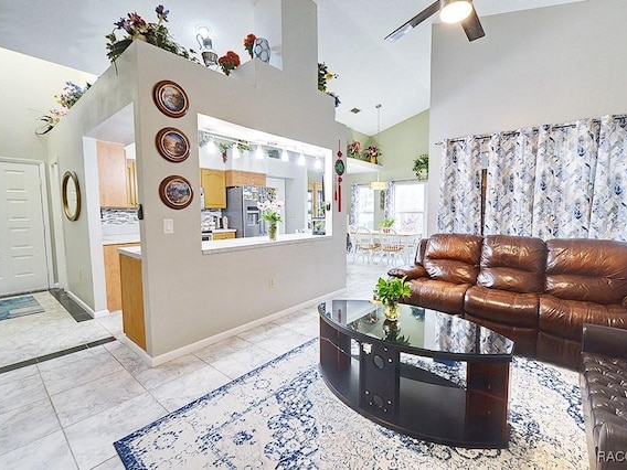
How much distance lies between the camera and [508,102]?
3.52 meters

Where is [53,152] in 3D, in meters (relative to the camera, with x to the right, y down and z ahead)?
(-3.82, -1.21, 4.52)

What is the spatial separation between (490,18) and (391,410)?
14.7 feet

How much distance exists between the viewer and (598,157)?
293 cm

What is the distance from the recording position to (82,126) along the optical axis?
338cm

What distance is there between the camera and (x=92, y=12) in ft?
10.5

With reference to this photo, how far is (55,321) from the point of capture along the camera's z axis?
353 centimetres

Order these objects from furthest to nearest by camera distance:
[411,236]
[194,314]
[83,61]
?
1. [411,236]
2. [83,61]
3. [194,314]

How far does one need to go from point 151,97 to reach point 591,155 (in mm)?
4206

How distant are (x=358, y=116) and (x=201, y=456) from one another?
7.30 metres

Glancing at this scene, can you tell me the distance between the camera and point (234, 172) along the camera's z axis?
19.9ft

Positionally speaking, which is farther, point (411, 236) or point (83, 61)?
point (411, 236)

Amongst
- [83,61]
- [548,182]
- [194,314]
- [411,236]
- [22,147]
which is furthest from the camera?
[411,236]

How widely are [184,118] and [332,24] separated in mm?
2818

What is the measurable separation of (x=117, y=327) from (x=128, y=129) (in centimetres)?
214

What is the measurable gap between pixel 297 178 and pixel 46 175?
15.9ft

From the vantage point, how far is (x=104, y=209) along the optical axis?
4.75 m

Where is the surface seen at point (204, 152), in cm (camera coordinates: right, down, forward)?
(-210, -160, 586)

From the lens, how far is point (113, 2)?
312cm

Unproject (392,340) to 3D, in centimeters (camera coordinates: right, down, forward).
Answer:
(46, 60, 168)

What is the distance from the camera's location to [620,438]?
97 cm

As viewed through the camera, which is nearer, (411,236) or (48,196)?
(48,196)

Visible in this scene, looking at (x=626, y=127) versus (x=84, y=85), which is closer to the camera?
(x=626, y=127)
